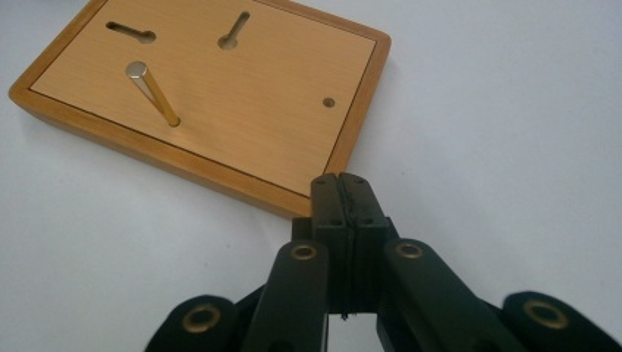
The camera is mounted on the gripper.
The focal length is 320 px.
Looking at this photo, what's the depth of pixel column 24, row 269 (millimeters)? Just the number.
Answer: 147
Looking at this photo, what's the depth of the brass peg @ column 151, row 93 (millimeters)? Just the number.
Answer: 135
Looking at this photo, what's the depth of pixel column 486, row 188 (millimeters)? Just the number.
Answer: 178
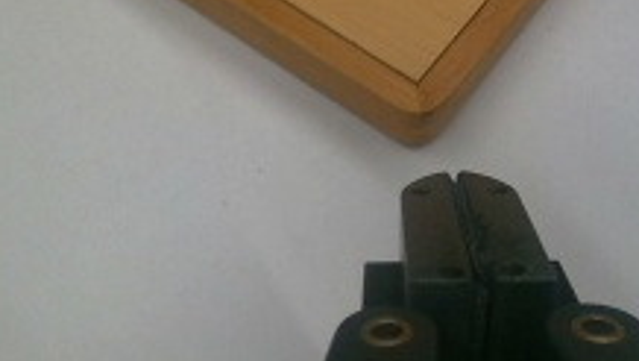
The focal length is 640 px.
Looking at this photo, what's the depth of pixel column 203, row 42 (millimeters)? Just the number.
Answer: 200
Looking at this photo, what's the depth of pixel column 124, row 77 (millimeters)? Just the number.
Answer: 197
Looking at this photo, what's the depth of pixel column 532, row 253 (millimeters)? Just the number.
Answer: 80
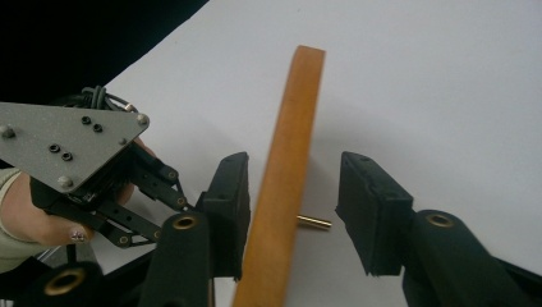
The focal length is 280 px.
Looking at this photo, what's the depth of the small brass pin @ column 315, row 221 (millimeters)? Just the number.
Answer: 233
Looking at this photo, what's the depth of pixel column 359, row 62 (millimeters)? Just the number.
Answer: 313
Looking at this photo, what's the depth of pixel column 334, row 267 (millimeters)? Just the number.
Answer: 212
